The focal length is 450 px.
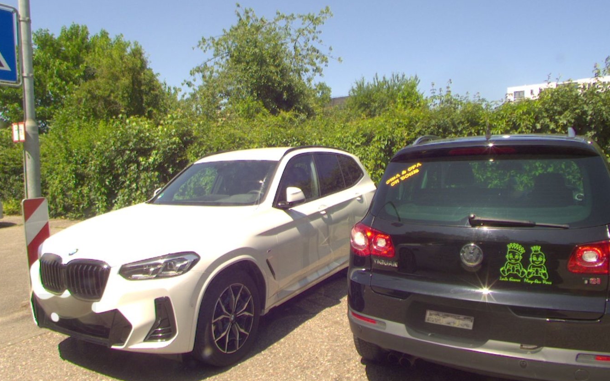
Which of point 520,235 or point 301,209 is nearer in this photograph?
point 520,235

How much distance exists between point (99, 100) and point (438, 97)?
1246cm

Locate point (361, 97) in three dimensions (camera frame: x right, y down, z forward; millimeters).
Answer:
(3417, -5387, 27519)

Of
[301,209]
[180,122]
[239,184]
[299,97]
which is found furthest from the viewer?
[299,97]

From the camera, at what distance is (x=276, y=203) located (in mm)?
4150

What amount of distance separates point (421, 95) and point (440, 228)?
26047 mm

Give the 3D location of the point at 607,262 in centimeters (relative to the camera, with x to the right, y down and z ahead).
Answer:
(148, 34, 231)

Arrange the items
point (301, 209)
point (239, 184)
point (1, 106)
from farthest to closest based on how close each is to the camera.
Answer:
1. point (1, 106)
2. point (239, 184)
3. point (301, 209)

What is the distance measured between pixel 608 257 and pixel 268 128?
8.34 meters

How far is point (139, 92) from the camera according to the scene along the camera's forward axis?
55.3 feet

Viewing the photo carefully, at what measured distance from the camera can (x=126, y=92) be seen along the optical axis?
15877mm

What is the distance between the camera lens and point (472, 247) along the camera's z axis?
246 centimetres

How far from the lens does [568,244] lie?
2.29 metres

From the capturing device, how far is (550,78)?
298 inches

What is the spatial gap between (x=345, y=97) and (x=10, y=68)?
2548 centimetres

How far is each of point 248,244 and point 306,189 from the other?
1324 mm

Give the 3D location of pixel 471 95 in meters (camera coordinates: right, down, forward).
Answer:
(2.81, -1.55, 7.83)

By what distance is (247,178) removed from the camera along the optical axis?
553 cm

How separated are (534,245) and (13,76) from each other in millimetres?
5045

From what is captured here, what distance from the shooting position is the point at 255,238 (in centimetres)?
371

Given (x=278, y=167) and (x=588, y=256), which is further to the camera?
(x=278, y=167)

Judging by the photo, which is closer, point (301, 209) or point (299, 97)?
point (301, 209)

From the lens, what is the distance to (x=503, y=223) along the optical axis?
236 cm
